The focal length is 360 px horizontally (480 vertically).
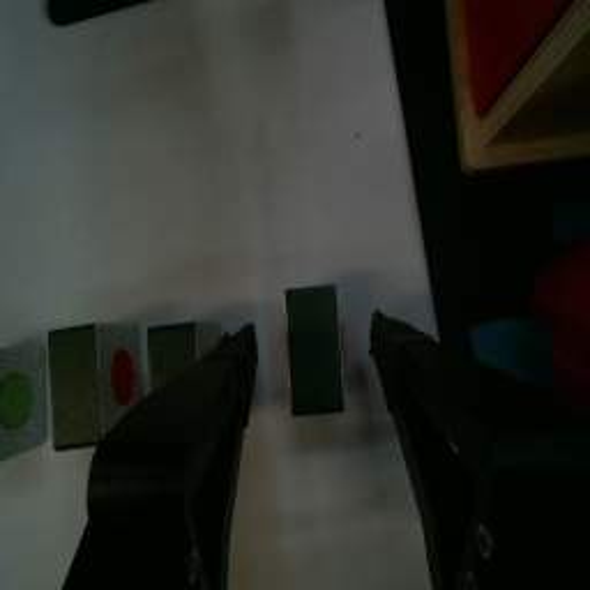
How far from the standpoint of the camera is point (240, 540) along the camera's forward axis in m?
0.172

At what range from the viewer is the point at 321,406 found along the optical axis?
14.3 centimetres

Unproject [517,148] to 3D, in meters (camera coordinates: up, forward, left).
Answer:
(0.052, 0.170, -0.105)

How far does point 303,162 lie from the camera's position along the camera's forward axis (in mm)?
182

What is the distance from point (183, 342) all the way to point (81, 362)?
0.145ft

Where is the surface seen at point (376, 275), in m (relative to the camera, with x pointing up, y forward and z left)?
(0.007, 0.176, -0.039)

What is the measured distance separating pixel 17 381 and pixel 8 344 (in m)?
0.027

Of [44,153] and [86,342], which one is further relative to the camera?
[44,153]

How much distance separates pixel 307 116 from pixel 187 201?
70mm

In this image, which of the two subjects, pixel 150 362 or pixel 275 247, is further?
pixel 275 247

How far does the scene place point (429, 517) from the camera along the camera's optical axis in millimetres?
102

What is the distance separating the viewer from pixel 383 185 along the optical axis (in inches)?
7.03

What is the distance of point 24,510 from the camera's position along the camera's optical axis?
18.0cm

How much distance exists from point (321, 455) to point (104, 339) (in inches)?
4.16

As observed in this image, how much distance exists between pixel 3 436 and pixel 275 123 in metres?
0.168

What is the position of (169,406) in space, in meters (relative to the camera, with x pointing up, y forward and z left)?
(-0.020, 0.087, 0.031)

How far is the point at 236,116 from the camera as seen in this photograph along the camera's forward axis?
7.33 inches

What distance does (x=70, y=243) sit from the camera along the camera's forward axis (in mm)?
188

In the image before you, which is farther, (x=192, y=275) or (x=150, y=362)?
(x=192, y=275)

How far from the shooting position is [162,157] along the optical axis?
18.7 cm

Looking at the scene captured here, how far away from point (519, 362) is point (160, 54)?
0.216 metres
